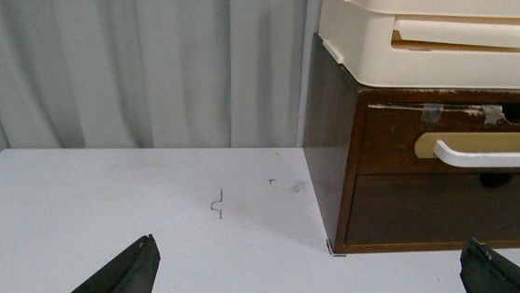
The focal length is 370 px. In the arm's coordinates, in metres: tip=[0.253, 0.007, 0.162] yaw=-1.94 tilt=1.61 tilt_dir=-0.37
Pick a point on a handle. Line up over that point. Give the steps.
Handle: pixel (456, 158)
Spot straight below the gripper: below the image
Error right in the image ~ 0.180 m
Error up in the image ~ 0.244 m
Image right, in the arm's axes = (cos(yaw), sin(yaw)) = (cos(-1.94), sin(-1.94)) = (-0.361, -0.933)
Image up, in the arm's axes = (-sin(yaw), cos(yaw)) = (0.933, -0.361)
Move = error right * image right + error up * image up = 0.180 * (-0.361, -0.933) + 0.244 * (0.933, -0.361) = (0.163, -0.256) m
Target = tip + move = (0.253, 0.007) + (0.163, -0.256) = (0.416, -0.249) m
Length of the move = sqrt(0.163**2 + (-0.256)**2) = 0.303 m
Lined up already (within 0.02 m)? 0.303 >= 0.02, so no
